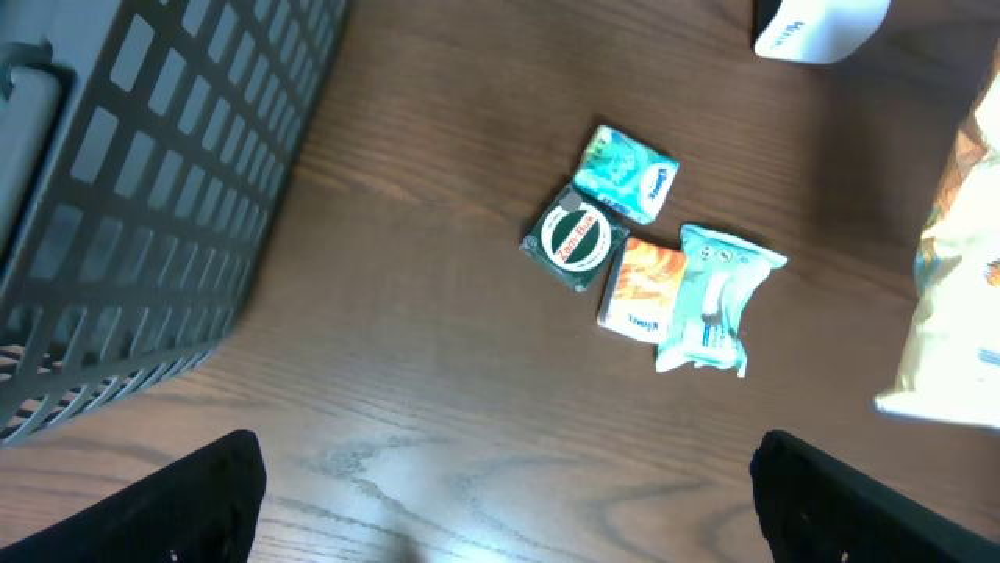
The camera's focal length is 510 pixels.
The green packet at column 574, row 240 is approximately 63 mm in width.
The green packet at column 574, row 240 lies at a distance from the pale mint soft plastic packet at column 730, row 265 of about 125 mm.
